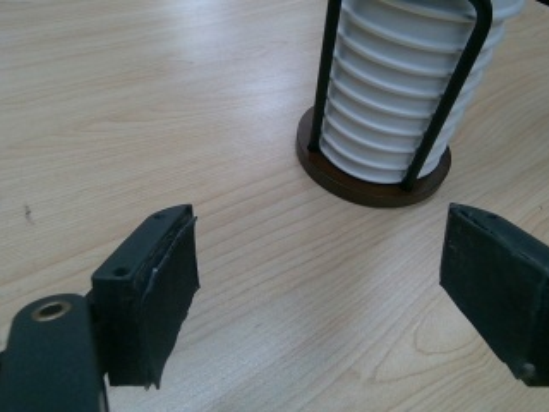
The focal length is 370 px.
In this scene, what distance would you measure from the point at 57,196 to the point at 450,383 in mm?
234

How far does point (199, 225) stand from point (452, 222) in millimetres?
150

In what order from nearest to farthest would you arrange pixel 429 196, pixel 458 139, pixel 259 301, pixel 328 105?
1. pixel 259 301
2. pixel 328 105
3. pixel 429 196
4. pixel 458 139

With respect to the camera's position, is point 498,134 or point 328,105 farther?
point 498,134

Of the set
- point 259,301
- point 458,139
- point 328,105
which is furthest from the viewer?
point 458,139

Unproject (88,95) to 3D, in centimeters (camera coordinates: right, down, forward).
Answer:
(-14.3, -8.5, 28.7)

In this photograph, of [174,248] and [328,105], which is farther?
[328,105]

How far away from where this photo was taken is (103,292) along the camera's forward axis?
0.066m

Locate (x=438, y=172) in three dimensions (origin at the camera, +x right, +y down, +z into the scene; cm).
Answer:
(10.8, -2.2, 24.3)

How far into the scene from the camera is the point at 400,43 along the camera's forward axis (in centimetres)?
16.8

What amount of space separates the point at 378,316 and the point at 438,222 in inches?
3.15

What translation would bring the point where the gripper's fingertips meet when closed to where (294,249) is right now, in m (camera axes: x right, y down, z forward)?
(0.000, 0.017, 0.097)

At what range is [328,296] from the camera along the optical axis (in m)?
0.193

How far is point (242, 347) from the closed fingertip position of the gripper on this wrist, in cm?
8.8

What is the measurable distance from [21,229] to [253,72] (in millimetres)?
212

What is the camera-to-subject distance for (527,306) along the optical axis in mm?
70

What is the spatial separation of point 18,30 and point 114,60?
108 mm

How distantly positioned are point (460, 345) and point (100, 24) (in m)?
0.401

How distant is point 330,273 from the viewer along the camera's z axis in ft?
0.662

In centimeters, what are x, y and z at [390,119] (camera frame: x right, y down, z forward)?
(6.2, -4.6, 19.8)

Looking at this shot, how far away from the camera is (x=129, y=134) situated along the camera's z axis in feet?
0.857

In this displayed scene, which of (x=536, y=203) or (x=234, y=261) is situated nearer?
(x=234, y=261)

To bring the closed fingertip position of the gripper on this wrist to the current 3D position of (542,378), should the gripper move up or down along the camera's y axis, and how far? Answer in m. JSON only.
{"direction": "down", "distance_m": 0.026}

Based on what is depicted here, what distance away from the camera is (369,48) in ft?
0.588

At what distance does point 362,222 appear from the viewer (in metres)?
0.226

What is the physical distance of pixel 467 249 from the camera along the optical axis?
8.9 centimetres

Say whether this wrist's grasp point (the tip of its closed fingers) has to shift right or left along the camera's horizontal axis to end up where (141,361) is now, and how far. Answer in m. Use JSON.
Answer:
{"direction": "left", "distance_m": 0.036}
